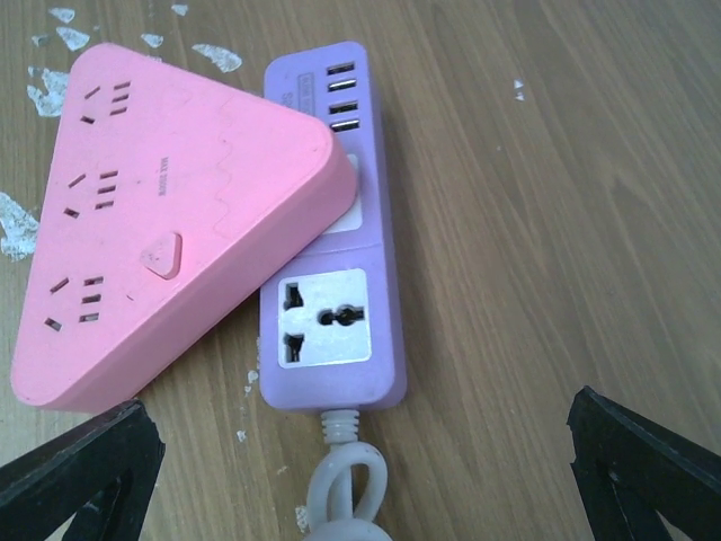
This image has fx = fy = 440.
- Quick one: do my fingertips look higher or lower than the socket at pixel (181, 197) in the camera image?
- lower
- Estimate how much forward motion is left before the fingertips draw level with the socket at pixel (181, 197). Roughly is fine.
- 74 mm
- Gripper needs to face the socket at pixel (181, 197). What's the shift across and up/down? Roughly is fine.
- left 62 mm and up 28 mm
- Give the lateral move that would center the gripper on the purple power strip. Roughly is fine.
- left 11 mm
